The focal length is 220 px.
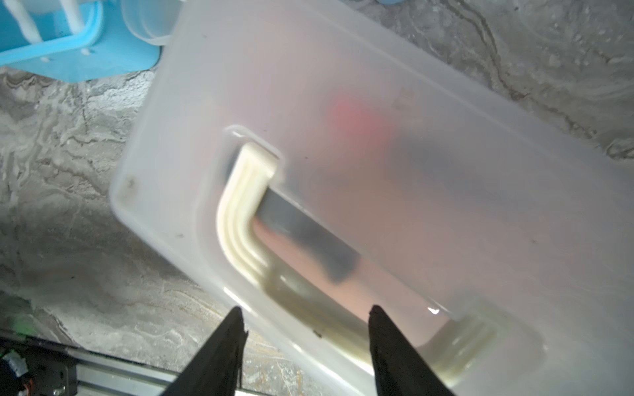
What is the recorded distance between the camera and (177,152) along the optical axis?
0.348 feet

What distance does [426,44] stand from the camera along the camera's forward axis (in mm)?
196

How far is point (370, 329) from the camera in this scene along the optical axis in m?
0.092

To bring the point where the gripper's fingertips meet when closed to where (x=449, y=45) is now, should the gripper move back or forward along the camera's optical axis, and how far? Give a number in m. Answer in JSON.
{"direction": "forward", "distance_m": 0.097}

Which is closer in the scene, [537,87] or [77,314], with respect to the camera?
[537,87]

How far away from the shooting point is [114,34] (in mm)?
193

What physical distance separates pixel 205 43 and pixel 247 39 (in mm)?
20

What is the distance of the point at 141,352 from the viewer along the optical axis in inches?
11.13

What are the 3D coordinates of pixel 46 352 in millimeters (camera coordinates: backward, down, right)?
(-303, 202, -359)

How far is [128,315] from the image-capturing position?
0.923 feet

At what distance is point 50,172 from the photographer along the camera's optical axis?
28.9 centimetres

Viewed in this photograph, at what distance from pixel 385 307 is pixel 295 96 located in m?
0.117

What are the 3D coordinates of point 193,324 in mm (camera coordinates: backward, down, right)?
(-265, 145, -138)

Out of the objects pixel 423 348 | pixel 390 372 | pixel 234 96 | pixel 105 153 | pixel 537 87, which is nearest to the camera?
pixel 390 372

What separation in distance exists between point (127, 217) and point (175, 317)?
219 millimetres

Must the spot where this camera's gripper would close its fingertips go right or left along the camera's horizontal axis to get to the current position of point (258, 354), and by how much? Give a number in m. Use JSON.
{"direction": "left", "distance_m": 0.057}

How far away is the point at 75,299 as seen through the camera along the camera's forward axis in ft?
0.964

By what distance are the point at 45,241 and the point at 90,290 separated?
88 mm

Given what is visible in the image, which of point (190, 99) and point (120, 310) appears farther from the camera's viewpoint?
point (120, 310)

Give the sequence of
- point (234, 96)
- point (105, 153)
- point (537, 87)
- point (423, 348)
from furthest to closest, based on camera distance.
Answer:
point (105, 153) → point (537, 87) → point (423, 348) → point (234, 96)

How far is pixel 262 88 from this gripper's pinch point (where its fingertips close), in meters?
0.096

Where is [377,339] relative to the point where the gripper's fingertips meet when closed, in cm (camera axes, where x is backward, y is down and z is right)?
(1.2, 0.0, 2.6)

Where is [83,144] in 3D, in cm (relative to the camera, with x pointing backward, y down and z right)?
(-27.9, -6.0, -28.4)

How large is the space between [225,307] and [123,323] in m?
0.147

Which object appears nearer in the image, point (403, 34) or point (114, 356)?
point (403, 34)

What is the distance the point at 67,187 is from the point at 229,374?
1.162 feet

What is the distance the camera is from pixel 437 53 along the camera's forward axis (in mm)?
195
